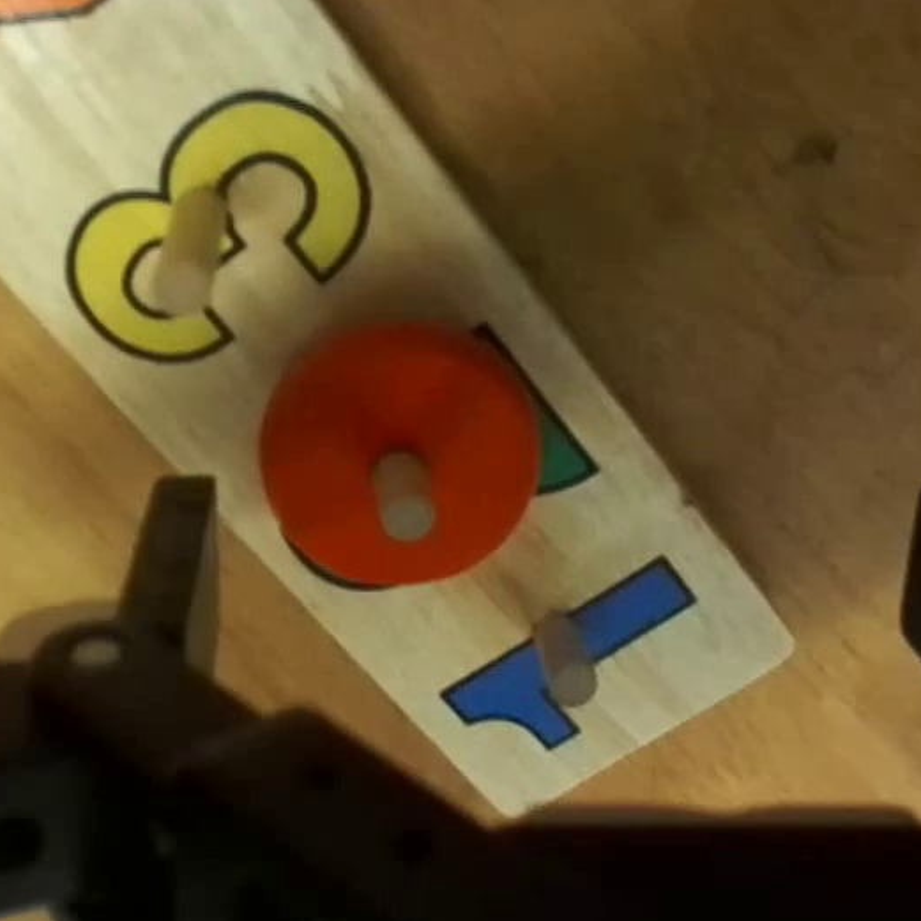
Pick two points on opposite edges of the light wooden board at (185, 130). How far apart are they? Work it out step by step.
True span ≈ 5.7 cm
Edges: (12, 291), (319, 7)
Span in pixels = √((319 - 12)² + (291 - 7)²) = 418 px
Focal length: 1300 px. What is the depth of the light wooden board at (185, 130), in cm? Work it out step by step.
Distance from the camera = focal length · true span / span in pixels = 1300 · 5.7 / 418 = 17.7 cm
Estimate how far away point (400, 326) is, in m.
0.169
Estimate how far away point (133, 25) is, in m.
0.165
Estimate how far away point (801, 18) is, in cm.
16.8
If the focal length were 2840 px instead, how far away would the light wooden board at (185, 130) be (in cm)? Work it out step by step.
Distance from the camera = focal length · true span / span in pixels = 2840 · 5.7 / 418 = 38.7 cm
